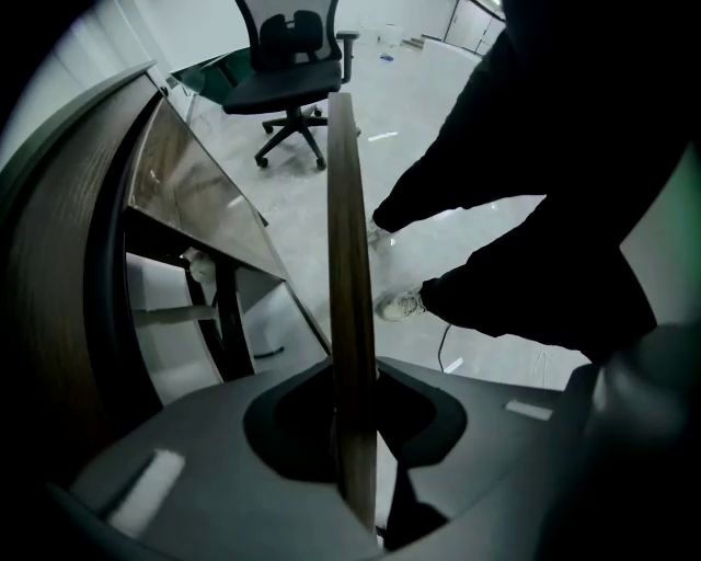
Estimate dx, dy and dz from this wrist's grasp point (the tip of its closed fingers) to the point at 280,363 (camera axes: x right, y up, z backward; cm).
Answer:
(-21.3, -19.9, -33.0)

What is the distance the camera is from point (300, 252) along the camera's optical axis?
0.732 meters

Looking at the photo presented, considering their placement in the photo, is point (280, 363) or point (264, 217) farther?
point (264, 217)

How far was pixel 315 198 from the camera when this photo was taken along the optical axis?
0.789 metres

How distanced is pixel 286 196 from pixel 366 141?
63.4 centimetres

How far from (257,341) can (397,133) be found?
1.431 meters

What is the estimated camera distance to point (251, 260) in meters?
0.310

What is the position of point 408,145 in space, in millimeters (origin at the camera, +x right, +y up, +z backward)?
(383, 884, -888)

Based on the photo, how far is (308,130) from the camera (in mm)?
720

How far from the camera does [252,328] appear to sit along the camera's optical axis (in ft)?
1.525

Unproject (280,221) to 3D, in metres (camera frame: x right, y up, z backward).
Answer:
(-0.342, 0.280, -0.761)

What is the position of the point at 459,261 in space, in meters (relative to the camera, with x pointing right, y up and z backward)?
(0.555, 0.087, -0.749)

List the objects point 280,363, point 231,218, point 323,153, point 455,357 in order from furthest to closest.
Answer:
point 323,153
point 455,357
point 280,363
point 231,218

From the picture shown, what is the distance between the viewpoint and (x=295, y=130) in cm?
75.3

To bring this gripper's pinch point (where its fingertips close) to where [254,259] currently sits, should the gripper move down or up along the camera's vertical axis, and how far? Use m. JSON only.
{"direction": "up", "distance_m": 0.096}

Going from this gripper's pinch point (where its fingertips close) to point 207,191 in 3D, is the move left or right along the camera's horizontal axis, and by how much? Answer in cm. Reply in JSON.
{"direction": "left", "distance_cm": 27.9}

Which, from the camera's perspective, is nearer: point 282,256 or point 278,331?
point 278,331

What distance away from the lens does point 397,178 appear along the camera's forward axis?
2.717 feet

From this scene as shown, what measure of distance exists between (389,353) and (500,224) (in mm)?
1028

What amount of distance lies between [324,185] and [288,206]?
22.1cm

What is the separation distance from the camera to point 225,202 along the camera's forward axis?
0.307 meters

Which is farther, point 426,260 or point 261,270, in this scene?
point 426,260

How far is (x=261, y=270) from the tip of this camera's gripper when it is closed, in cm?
31.9

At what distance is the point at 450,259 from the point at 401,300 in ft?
1.231

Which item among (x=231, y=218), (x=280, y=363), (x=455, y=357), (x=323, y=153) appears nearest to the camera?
(x=231, y=218)

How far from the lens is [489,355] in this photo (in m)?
0.682

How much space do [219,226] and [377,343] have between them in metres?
0.673
